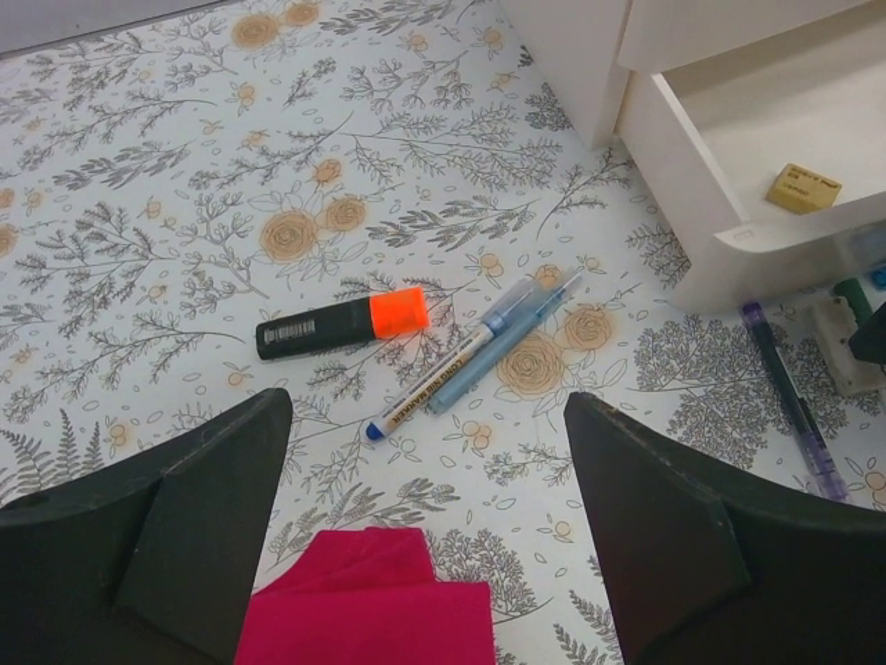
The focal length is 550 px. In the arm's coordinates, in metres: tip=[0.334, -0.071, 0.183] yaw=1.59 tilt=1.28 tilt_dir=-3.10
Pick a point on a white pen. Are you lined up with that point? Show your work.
White pen: pixel (432, 383)
Going straight down, the gripper lands at: (454, 486)
Error right in the image: about -0.011 m
Error up in the image: about 0.055 m
Image right, in the arm's axes = (cos(yaw), sin(yaw)) = (cos(1.59), sin(1.59)) = (-0.019, 1.000)
Image up, in the arm's axes = (-sin(yaw), cos(yaw)) = (-1.000, -0.019)
Move = error right * image right + error up * image up = -0.011 * (-0.019, 1.000) + 0.055 * (-1.000, -0.019) = (-0.055, -0.012) m
New position = tip + move = (0.334, -0.071) + (-0.055, -0.012) = (0.279, -0.083) m
Length of the move = sqrt((-0.055)^2 + (-0.012)^2) = 0.056 m
Lined up (within 0.02 m)? 0.056 >= 0.02, so no
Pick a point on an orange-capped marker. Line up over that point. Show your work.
Orange-capped marker: pixel (342, 322)
Going straight down, the gripper lands at: (454, 486)
Error right in the image: about -0.065 m
Error up in the image: about 0.093 m
Image right, in the arm's axes = (cos(yaw), sin(yaw)) = (cos(1.59), sin(1.59)) = (-0.019, 1.000)
Image up, in the arm's axes = (-sin(yaw), cos(yaw)) = (-1.000, -0.019)
Move = error right * image right + error up * image up = -0.065 * (-0.019, 1.000) + 0.093 * (-1.000, -0.019) = (-0.092, -0.067) m
New position = tip + move = (0.334, -0.071) + (-0.092, -0.067) = (0.242, -0.138) m
Length of the move = sqrt((-0.092)^2 + (-0.067)^2) = 0.114 m
Lined up already (within 0.02 m)? 0.114 >= 0.02, so no
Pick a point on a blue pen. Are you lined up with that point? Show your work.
Blue pen: pixel (501, 344)
Going straight down, the gripper lands at: (454, 486)
Error right in the image: about 0.028 m
Error up in the image: about 0.077 m
Image right, in the arm's axes = (cos(yaw), sin(yaw)) = (cos(1.59), sin(1.59)) = (-0.019, 1.000)
Image up, in the arm's axes = (-sin(yaw), cos(yaw)) = (-1.000, -0.019)
Move = error right * image right + error up * image up = 0.028 * (-0.019, 1.000) + 0.077 * (-1.000, -0.019) = (-0.078, 0.027) m
New position = tip + move = (0.334, -0.071) + (-0.078, 0.027) = (0.256, -0.044) m
Length of the move = sqrt((-0.078)^2 + 0.027^2) = 0.083 m
Lined up (within 0.02 m)? 0.083 >= 0.02, so no
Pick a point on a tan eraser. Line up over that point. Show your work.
Tan eraser: pixel (803, 187)
Going straight down, the gripper lands at: (454, 486)
Error right in the image: about 0.208 m
Error up in the image: about 0.164 m
Image right, in the arm's axes = (cos(yaw), sin(yaw)) = (cos(1.59), sin(1.59)) = (-0.019, 1.000)
Image up, in the arm's axes = (-sin(yaw), cos(yaw)) = (-1.000, -0.019)
Move = error right * image right + error up * image up = 0.208 * (-0.019, 1.000) + 0.164 * (-1.000, -0.019) = (-0.168, 0.205) m
New position = tip + move = (0.334, -0.071) + (-0.168, 0.205) = (0.166, 0.134) m
Length of the move = sqrt((-0.168)^2 + 0.205^2) = 0.265 m
Lined up already (within 0.02 m)? 0.265 >= 0.02, so no
